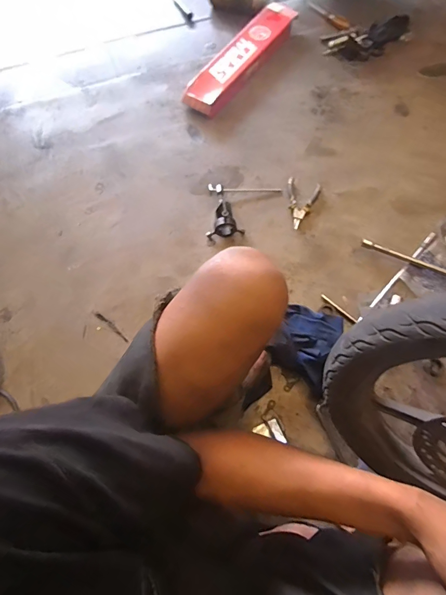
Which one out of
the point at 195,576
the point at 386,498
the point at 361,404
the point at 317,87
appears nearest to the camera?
the point at 386,498

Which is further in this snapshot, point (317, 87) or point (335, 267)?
point (317, 87)

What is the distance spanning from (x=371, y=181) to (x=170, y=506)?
0.963m

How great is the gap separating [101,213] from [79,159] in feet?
0.668

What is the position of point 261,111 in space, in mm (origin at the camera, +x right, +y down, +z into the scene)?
(113, -544, 1111)

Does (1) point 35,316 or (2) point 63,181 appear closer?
(1) point 35,316

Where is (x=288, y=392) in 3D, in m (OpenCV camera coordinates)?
(0.142, 0.205, 0.819)

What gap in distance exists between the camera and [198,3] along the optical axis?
133.0 centimetres

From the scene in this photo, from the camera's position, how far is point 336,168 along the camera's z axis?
1055 millimetres

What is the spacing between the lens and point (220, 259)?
392 millimetres

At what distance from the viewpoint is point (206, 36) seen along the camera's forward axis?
1289mm

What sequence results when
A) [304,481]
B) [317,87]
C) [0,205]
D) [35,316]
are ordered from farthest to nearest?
[317,87]
[0,205]
[35,316]
[304,481]

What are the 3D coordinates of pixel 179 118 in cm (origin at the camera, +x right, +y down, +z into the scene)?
(-12.8, -52.2, 111.0)

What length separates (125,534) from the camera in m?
0.296

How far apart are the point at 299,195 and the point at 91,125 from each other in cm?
67.7

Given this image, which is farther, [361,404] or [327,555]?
[361,404]

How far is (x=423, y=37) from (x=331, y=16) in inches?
12.03

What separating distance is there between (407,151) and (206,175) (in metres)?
0.567

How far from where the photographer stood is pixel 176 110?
1128 millimetres

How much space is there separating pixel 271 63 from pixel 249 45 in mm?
85

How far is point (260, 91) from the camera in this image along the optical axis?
1122 millimetres

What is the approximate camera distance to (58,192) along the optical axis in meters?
1.042

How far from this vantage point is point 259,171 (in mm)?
1044
